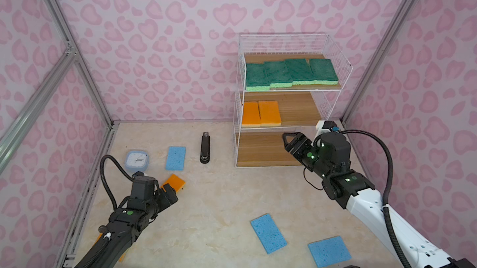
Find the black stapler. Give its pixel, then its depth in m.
(205, 148), 1.082 m
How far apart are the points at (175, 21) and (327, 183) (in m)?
0.747
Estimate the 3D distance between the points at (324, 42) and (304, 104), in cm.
25.3
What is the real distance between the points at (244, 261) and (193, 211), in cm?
25.2
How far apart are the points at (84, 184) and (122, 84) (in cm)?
46.9
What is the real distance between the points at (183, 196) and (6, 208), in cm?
54.2
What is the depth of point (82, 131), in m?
1.045
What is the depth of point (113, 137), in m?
1.196
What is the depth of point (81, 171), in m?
1.045
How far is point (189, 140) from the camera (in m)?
1.155
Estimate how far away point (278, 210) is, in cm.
93.5
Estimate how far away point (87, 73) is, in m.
1.029
